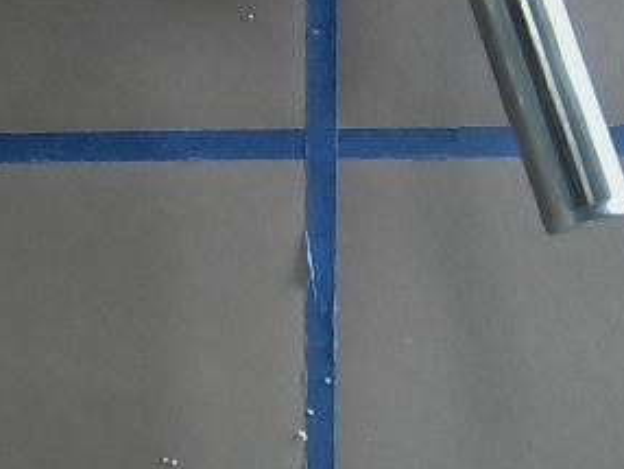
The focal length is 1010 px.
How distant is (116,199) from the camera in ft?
1.072

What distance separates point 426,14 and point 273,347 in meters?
0.118

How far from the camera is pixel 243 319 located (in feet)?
1.084

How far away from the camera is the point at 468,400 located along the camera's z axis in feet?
1.095

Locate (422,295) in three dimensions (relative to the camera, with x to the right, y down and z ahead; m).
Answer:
(0.035, 0.020, 0.331)

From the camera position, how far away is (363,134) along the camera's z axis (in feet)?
1.075

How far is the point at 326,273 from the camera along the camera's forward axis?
0.330 meters

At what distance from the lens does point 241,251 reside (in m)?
0.329

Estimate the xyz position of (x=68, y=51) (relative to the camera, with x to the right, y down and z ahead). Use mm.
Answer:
(-79, -60, 324)

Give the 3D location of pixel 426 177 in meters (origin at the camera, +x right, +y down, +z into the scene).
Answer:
(0.036, -0.018, 0.329)

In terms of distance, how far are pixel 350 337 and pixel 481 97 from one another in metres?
0.088

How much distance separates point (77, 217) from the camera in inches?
12.87

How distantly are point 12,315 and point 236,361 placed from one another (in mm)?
76

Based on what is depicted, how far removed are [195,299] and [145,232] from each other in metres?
0.028

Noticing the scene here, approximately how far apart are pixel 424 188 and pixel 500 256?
0.033 meters

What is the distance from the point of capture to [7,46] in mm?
323

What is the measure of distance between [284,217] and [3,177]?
94 millimetres

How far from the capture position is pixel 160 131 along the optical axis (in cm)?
32.6
